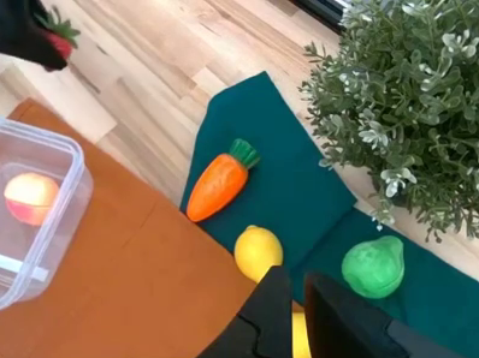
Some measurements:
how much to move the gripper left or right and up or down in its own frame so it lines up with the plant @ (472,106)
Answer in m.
The gripper should go 0.107 meters right and 0.039 meters up.
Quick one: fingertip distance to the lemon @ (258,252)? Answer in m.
Looks like 0.235 meters.
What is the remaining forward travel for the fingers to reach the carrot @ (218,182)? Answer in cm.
26.3 centimeters.
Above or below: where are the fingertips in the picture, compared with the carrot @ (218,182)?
In the picture, the fingertips are below the carrot @ (218,182).
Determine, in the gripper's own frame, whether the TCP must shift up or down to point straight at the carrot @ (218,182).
Go down.
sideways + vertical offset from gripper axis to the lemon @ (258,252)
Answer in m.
To center the lemon @ (258,252) on the tool axis, the gripper moves 0.005 meters left and 0.093 meters down.
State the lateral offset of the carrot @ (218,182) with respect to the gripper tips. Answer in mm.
That's 43 millimeters left.
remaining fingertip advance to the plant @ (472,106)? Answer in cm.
About 11.9 centimeters.
